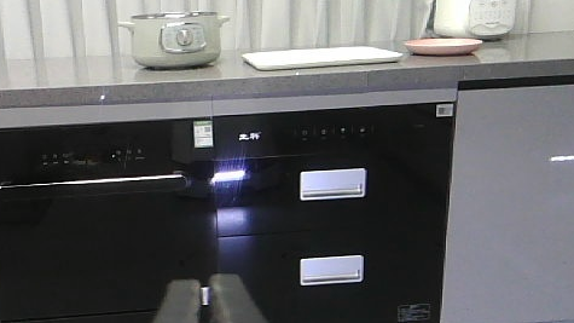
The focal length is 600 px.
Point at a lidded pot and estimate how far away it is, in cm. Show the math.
Location: (174, 39)
Edges: (130, 42), (220, 38)
Span in the image = sqrt((220 - 130)^2 + (42 - 38)^2) = 90 px
Physical span ≈ 23.4 cm
Distance from the camera = focal length * physical span / span in the image = 600 * 23.4 / 90 = 156.0 cm
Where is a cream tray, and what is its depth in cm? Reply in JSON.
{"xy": [323, 57], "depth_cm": 157.6}
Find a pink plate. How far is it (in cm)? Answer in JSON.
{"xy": [442, 47], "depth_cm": 154.2}
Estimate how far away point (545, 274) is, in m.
1.58
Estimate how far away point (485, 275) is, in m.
1.58
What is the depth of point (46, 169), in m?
1.42
